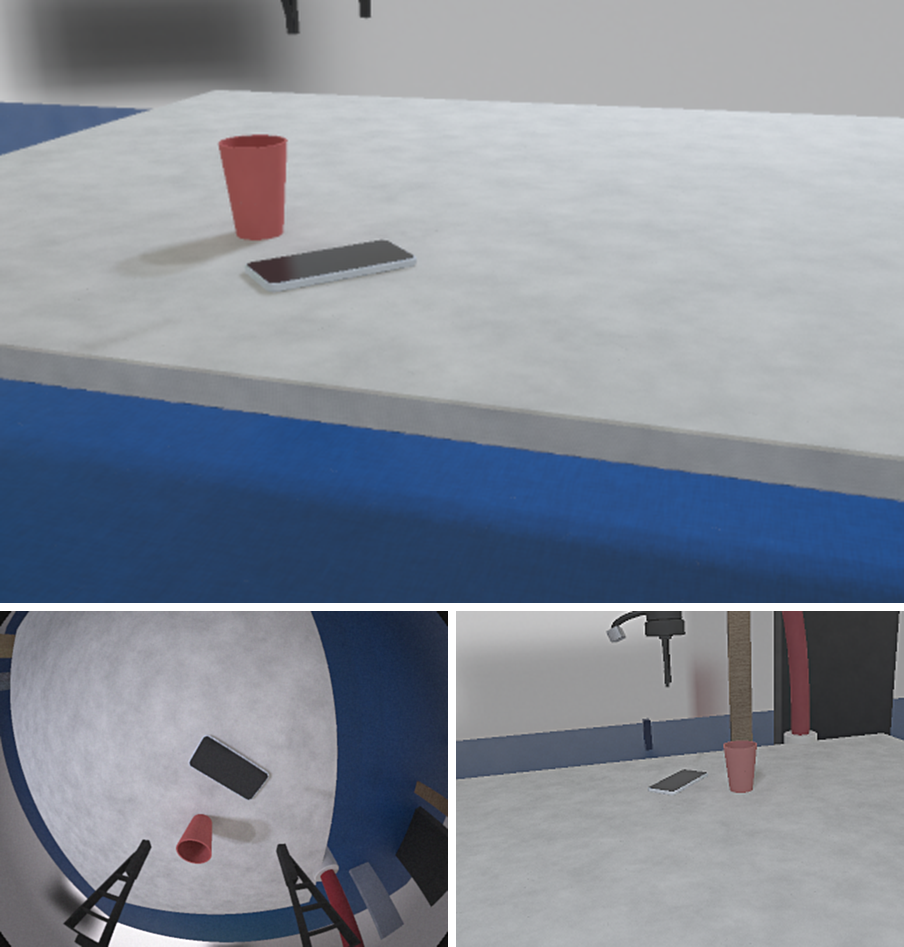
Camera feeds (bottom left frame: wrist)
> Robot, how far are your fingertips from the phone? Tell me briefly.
Around 8.2 inches, I'd say.
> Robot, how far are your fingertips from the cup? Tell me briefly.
Around 7.1 inches, I'd say.
